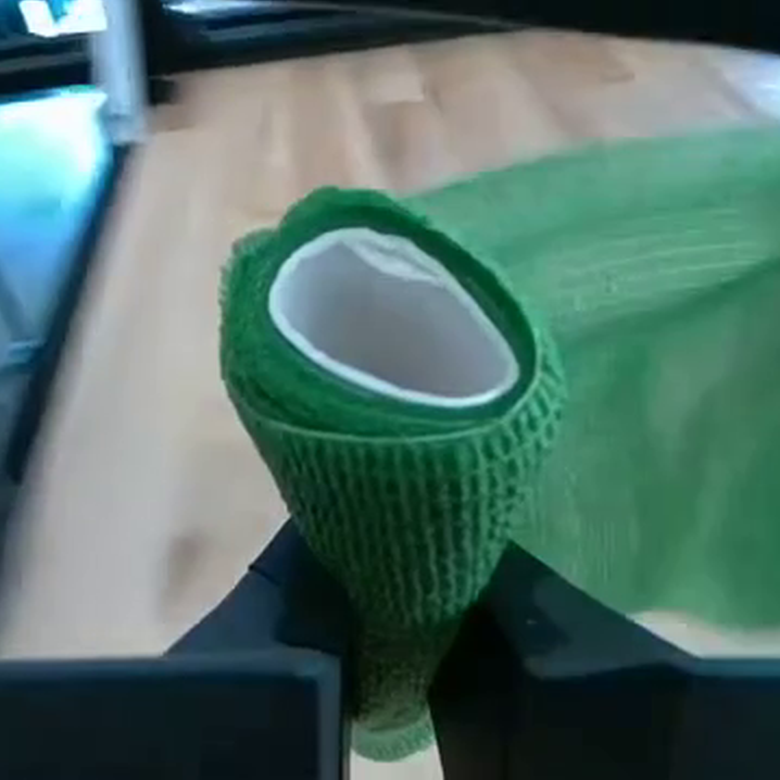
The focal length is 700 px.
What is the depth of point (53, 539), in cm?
22.9
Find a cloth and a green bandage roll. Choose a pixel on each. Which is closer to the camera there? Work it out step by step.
Cloth: pixel (750, 270), depth ≈ 13.8 cm
Green bandage roll: pixel (383, 359), depth ≈ 7.4 cm
Compare the depths: 7.4 < 13.8
Closer: green bandage roll
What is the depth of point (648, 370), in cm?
14.1
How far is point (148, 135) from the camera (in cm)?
44.4
